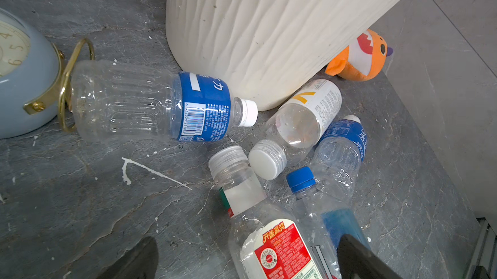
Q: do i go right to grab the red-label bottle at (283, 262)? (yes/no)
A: yes
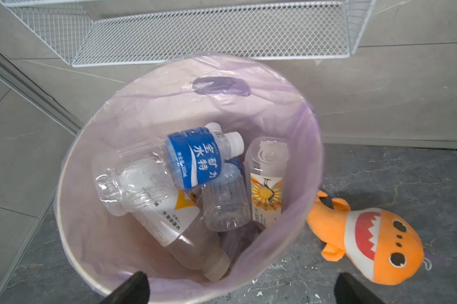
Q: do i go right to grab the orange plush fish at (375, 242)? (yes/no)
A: yes
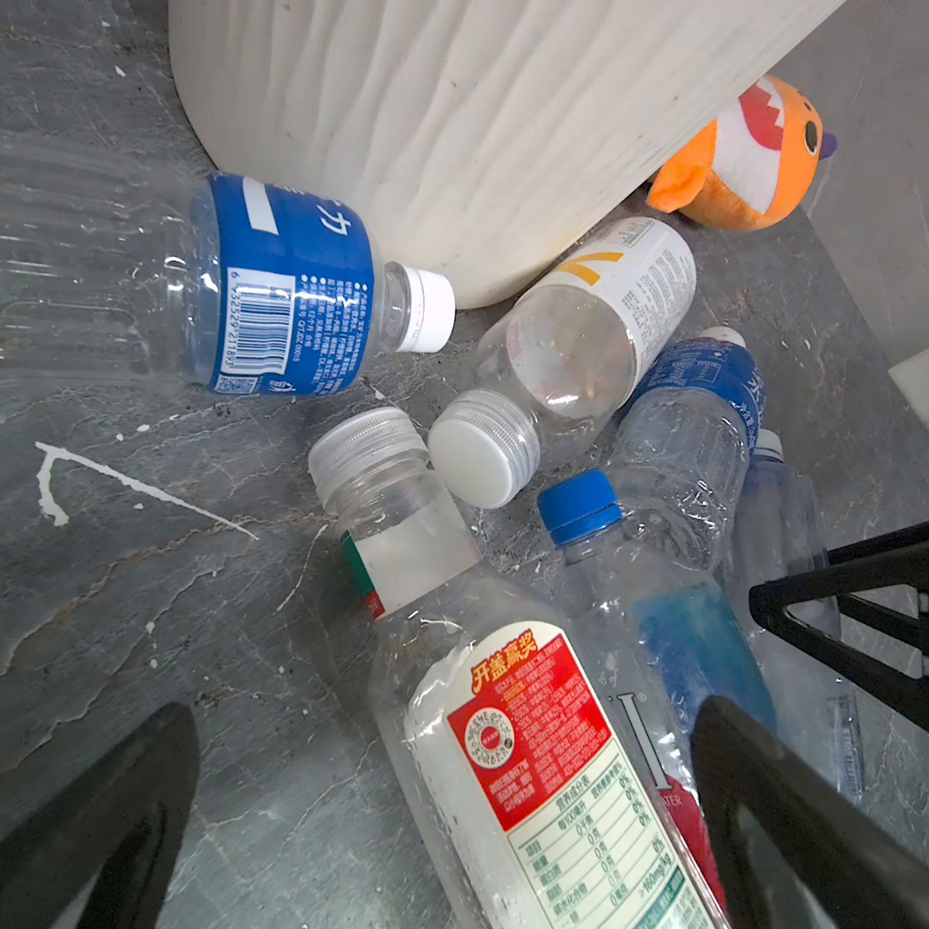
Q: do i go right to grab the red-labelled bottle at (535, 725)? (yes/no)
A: yes
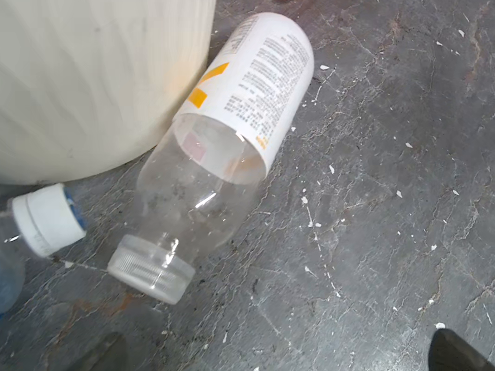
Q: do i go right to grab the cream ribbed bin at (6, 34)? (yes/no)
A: no
